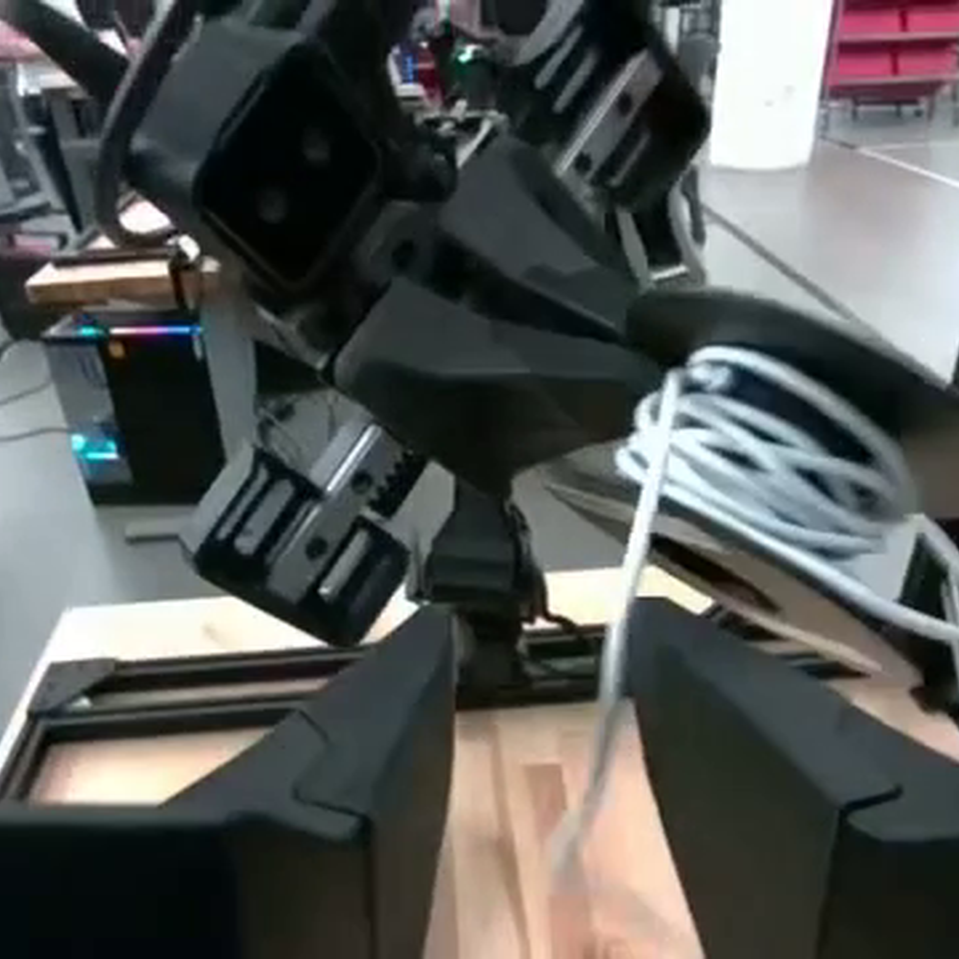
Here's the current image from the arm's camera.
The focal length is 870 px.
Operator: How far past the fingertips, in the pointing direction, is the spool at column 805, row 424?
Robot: 2.8 centimetres
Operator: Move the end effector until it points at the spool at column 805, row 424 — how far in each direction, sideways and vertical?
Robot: Right by 4.2 centimetres, up by 2.0 centimetres
